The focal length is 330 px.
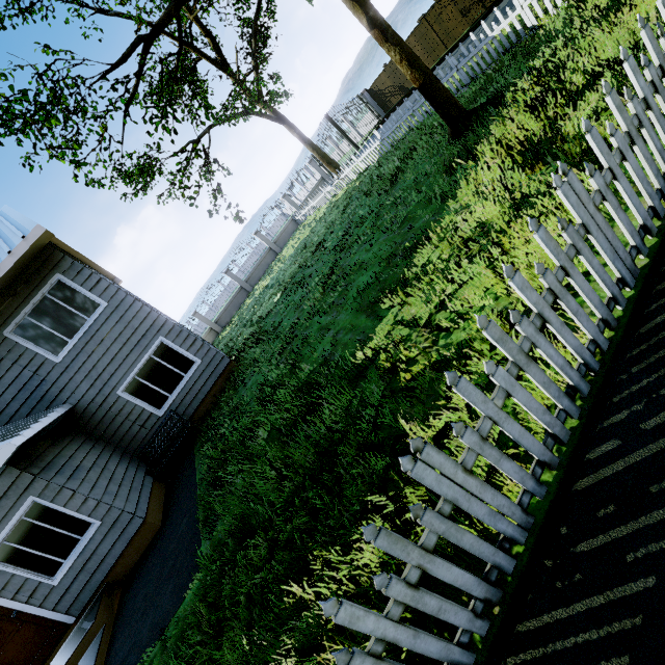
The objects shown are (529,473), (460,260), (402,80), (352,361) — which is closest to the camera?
(529,473)

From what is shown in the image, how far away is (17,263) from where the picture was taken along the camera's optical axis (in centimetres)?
823

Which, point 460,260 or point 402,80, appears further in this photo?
point 402,80

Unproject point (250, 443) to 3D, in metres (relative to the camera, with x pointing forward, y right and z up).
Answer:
(6.00, -1.47, -2.00)

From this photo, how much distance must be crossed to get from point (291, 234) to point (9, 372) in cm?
1770

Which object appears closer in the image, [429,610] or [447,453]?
[429,610]

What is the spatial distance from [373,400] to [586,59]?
5.67m

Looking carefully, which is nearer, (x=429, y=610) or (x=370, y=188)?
(x=429, y=610)

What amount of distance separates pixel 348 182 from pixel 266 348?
11.0 meters

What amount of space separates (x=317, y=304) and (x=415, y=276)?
11.8ft

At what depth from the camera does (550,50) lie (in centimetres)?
609

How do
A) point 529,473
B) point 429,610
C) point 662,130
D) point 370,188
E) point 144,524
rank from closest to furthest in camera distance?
point 429,610 < point 529,473 < point 662,130 < point 144,524 < point 370,188

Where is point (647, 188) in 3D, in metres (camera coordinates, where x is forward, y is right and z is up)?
(2.54, 2.41, 1.10)

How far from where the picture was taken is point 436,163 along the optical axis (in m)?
7.64

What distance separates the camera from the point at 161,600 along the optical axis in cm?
527

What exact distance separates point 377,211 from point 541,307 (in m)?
7.46

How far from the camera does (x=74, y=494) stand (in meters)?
6.75

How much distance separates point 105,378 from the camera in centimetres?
943

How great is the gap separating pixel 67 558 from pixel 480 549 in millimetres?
8593

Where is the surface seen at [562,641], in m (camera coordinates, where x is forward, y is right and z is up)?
(1.69, 1.17, -1.57)

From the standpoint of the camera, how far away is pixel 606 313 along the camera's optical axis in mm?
2363

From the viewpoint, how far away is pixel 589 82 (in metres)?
4.23

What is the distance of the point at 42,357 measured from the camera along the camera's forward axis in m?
8.84
